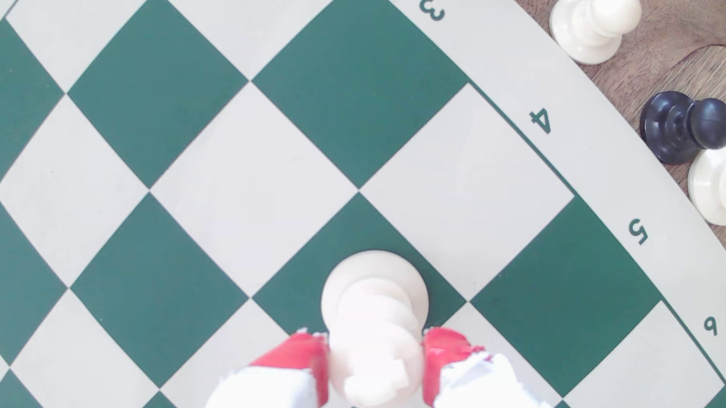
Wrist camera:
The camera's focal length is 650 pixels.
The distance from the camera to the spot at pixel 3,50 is 158 millimeters.
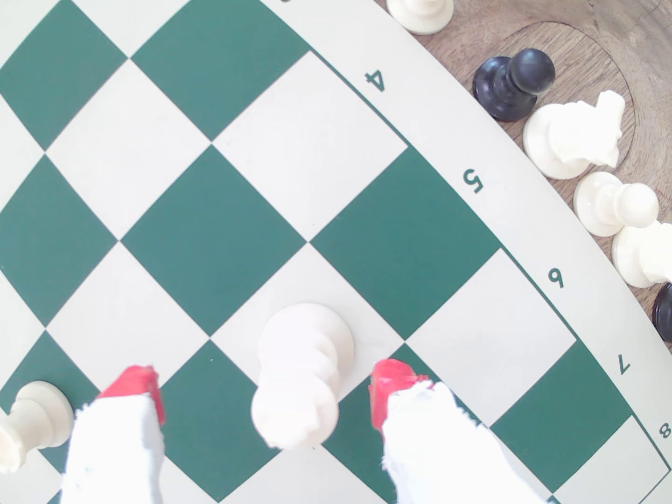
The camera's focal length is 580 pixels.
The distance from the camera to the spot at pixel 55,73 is 149 millimeters.
